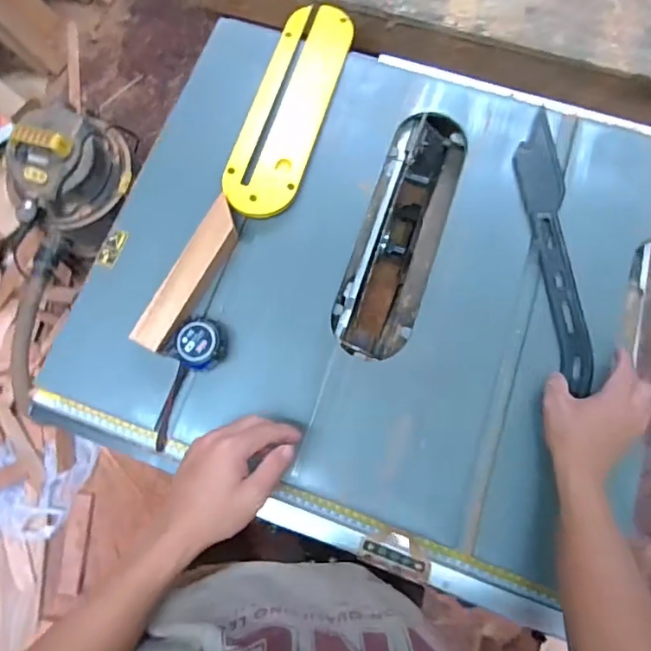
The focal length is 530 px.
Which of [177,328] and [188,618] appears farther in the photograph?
[177,328]

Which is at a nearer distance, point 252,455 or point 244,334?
point 252,455

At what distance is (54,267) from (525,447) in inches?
47.30

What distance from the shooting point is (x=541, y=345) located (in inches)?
24.97

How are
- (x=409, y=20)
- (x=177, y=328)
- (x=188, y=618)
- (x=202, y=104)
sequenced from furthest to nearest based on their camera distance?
(x=409, y=20), (x=202, y=104), (x=177, y=328), (x=188, y=618)

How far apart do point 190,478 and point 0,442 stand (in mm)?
1274

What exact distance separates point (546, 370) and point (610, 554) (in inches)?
8.53

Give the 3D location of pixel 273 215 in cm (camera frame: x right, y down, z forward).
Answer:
(-6.7, -14.2, 66.1)

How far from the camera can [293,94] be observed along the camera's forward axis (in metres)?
0.70

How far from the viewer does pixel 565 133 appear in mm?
692

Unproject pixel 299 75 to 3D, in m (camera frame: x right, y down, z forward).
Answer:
(-0.037, -0.353, 0.710)

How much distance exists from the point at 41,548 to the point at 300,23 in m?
1.46

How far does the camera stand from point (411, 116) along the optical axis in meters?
0.71

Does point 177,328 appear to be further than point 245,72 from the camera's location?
No

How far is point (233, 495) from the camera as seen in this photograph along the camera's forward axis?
0.49m

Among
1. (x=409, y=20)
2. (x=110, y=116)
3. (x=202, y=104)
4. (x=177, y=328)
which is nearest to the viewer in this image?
(x=177, y=328)

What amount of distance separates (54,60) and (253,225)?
5.585ft

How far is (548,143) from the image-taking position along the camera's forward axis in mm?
688

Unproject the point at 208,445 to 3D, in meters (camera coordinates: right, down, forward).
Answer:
(-0.107, 0.105, 0.497)

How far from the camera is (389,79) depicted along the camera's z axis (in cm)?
72.5

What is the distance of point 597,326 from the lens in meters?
0.63

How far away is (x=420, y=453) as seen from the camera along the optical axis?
0.63 metres

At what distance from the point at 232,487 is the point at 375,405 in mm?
209
